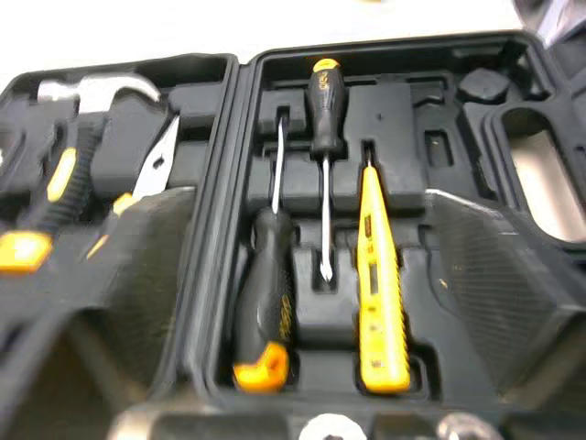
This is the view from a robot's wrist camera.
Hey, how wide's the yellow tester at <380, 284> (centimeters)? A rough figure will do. 2
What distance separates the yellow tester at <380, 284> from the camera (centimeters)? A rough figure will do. 16
